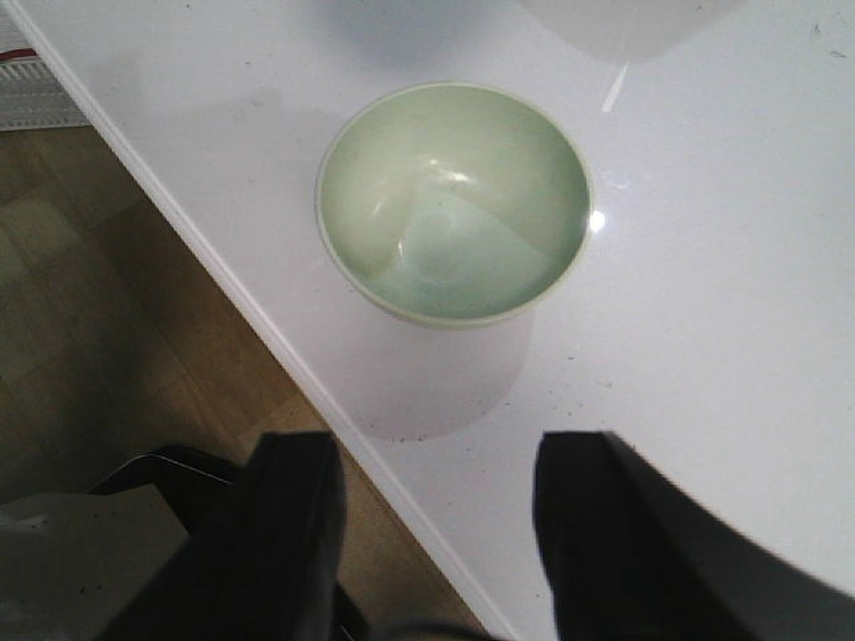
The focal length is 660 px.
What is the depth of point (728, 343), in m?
0.37
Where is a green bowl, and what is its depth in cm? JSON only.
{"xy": [456, 194], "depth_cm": 37.3}
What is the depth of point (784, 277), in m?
0.39
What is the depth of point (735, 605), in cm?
6.7
